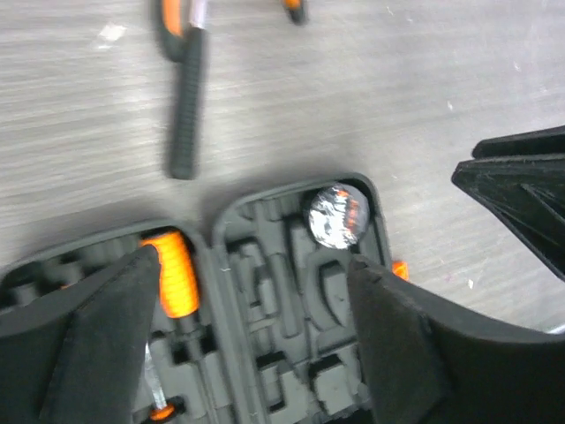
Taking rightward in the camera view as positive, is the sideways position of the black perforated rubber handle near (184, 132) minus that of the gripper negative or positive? negative
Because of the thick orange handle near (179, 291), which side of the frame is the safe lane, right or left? right
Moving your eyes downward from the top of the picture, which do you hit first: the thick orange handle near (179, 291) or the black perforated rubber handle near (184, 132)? the black perforated rubber handle
